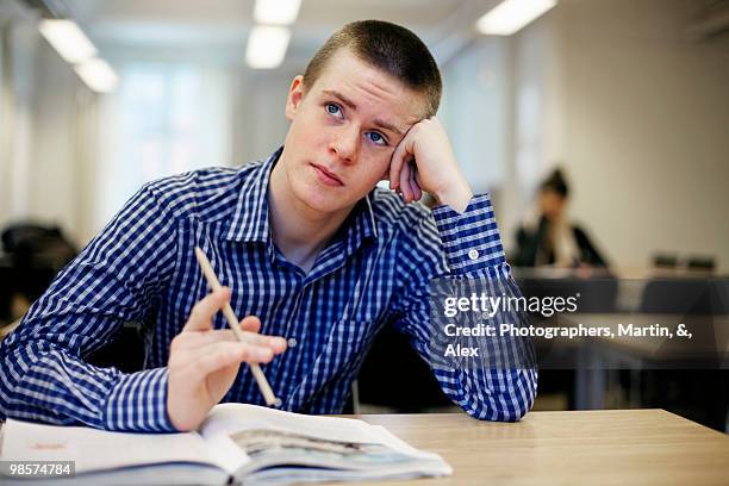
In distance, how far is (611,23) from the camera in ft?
22.4

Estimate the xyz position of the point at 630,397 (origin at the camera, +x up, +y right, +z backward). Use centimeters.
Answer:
(-57, 98, -304)

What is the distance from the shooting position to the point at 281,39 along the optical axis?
782 cm

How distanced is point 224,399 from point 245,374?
70mm

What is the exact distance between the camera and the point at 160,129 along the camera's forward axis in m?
8.45

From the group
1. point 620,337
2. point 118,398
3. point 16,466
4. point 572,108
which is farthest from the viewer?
point 572,108

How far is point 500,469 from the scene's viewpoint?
83 centimetres

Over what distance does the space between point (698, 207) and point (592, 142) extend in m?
1.08

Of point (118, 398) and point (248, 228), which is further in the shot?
point (248, 228)

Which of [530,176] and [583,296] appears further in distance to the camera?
[530,176]

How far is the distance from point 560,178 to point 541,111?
1838 millimetres

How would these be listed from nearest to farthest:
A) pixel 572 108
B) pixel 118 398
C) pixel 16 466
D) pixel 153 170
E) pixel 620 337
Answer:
pixel 16 466, pixel 118 398, pixel 620 337, pixel 572 108, pixel 153 170

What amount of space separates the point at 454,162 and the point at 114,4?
6.73 metres

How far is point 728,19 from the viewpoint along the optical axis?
6422 millimetres

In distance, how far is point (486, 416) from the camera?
114 centimetres

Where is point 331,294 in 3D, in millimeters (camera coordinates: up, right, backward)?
(-84, -53, -1327)

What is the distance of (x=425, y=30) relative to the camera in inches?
289

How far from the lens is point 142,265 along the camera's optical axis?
119cm

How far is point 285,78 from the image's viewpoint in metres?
8.64

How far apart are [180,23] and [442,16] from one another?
243 centimetres

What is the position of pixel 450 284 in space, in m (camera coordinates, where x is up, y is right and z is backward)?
(-0.07, 0.14, -1.32)

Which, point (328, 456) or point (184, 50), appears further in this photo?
point (184, 50)

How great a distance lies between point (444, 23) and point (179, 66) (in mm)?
2977
